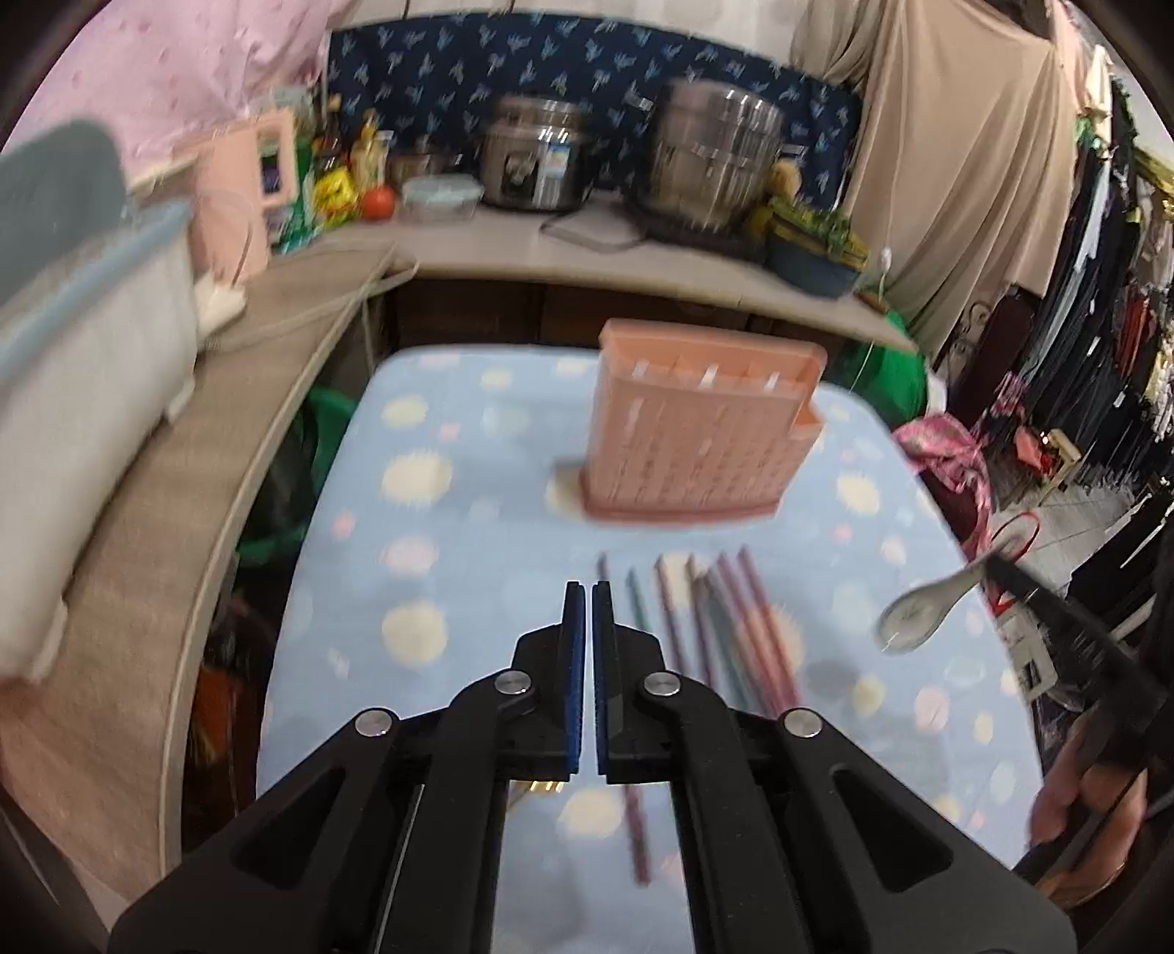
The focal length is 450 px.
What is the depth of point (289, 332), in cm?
38.4
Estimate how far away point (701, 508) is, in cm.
36.5
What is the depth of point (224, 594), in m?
0.386
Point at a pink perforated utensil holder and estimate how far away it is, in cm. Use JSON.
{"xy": [703, 419], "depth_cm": 29.2}
